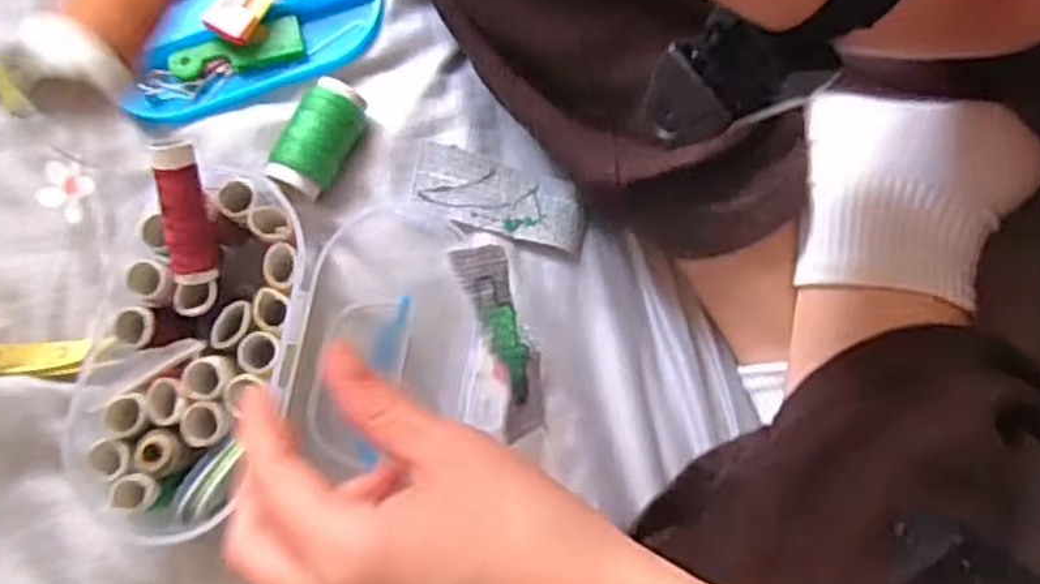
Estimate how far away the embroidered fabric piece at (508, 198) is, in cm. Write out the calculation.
Endpoints: (412, 172), (586, 224)
True size ~ 8.7 cm
Size in pixels = sqrt((586 - 412)**2 + (224 - 172)**2) = 182 px
Focal length ~ 850 px
Distance = focal length * true size / size in pixels = 850 * 8.7 / 182 = 40.6 cm
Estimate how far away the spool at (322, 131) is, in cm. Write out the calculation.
Endpoints: (350, 85), (290, 187)
True size ~ 5.5 cm
Size in pixels = sqrt((350 - 290)**2 + (187 - 85)**2) = 118 px
Distance = focal length * true size / size in pixels = 850 * 5.5 / 118 = 39.6 cm
